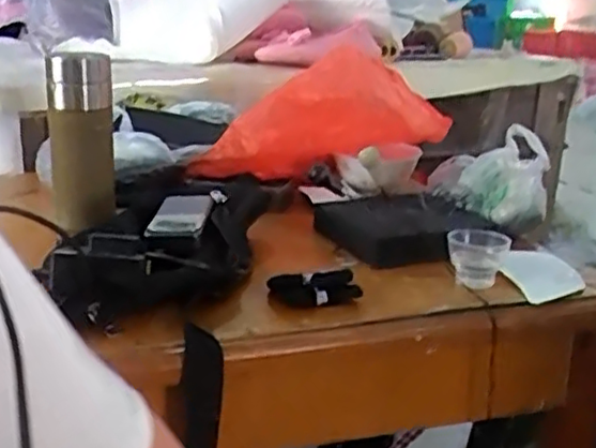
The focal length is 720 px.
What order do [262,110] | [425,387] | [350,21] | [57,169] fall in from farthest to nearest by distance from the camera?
[350,21] → [262,110] → [57,169] → [425,387]

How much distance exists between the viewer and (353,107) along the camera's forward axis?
3.008 feet

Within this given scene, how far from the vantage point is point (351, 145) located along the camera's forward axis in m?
0.942

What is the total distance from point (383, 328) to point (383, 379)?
0.140 ft

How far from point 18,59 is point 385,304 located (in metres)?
1.022

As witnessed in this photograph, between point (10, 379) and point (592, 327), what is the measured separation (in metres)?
0.576

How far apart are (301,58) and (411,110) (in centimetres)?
30.6

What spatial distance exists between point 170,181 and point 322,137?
21.0 cm

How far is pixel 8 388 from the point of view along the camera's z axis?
261 millimetres

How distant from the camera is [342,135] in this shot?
950mm

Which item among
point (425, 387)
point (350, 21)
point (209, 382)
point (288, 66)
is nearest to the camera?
point (209, 382)

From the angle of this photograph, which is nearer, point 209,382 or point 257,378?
point 209,382

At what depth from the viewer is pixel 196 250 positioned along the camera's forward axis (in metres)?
0.643

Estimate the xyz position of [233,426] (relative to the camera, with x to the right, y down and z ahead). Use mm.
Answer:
(-58, 182, 649)

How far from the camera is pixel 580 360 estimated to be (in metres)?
0.747

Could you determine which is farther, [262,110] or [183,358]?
[262,110]

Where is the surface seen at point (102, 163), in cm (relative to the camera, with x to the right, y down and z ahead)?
(-21.9, -6.7, 79.7)

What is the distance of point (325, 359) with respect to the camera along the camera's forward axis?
60.8cm

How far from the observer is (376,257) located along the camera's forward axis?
0.708 meters

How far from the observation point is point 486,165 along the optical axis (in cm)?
81.3

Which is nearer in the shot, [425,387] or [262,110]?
[425,387]

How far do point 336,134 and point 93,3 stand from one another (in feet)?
2.192

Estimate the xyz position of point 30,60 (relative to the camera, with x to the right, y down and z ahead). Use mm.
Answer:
(-505, -308, 1344)
